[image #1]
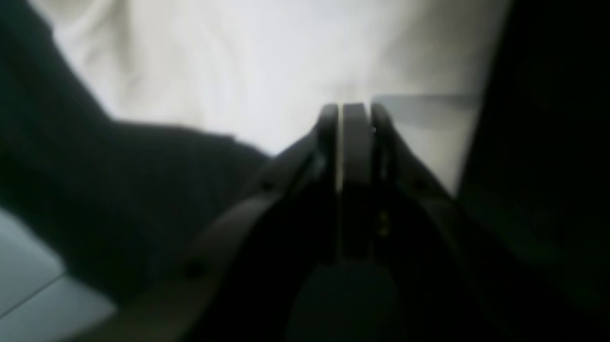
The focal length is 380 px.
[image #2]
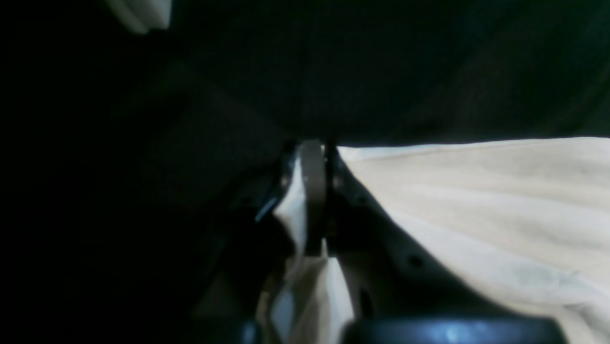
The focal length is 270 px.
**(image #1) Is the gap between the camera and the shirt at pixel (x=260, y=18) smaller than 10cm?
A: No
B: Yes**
A

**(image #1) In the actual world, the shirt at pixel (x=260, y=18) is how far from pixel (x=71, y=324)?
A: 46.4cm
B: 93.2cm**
A

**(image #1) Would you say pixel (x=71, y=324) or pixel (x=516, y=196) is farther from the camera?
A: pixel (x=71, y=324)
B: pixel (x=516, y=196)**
A

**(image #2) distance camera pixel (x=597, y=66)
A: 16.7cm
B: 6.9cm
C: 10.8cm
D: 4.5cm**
A

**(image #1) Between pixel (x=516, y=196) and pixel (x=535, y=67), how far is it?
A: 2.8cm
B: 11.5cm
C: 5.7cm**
C

